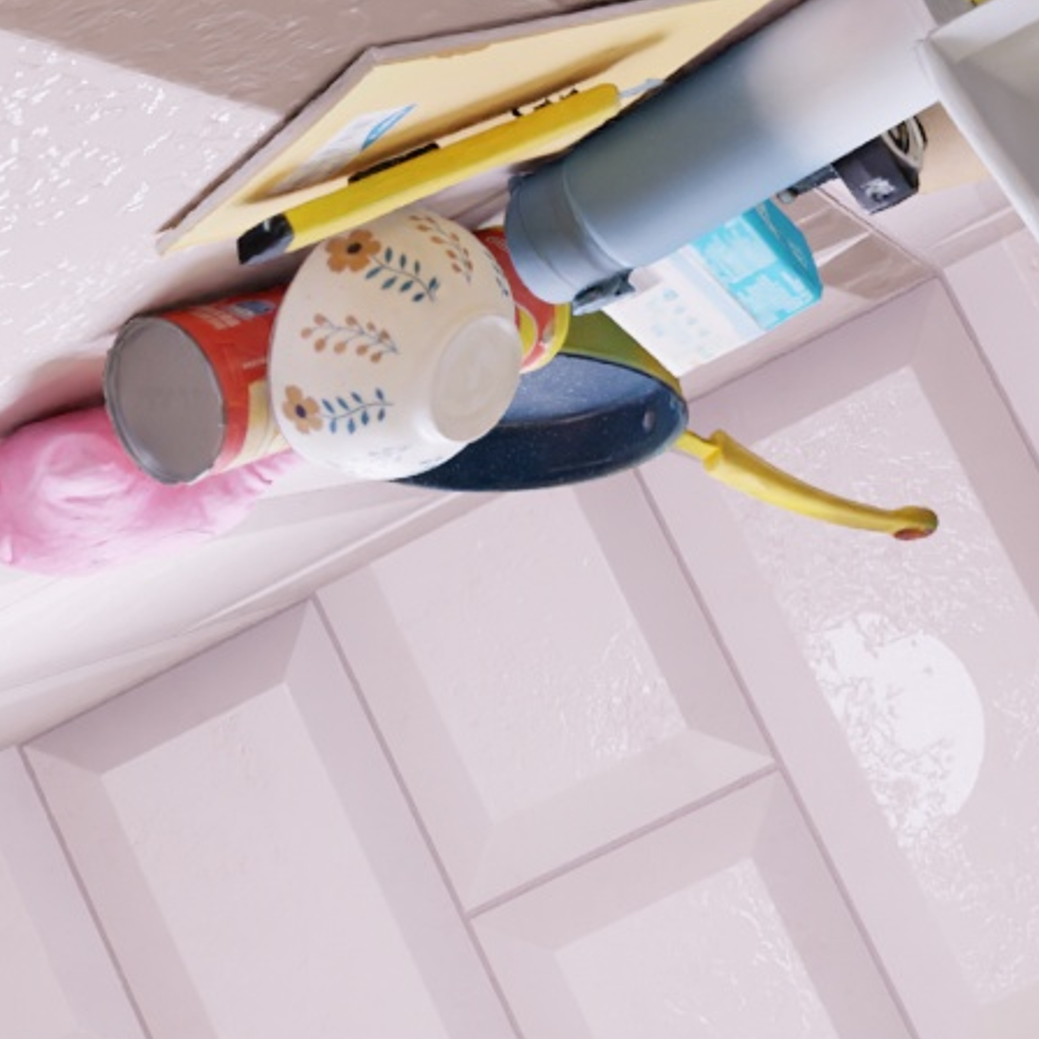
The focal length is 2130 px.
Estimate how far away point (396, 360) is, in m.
0.820
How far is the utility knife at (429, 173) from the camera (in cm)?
75.0
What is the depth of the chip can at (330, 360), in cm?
91.9
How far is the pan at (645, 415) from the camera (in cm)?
115.1
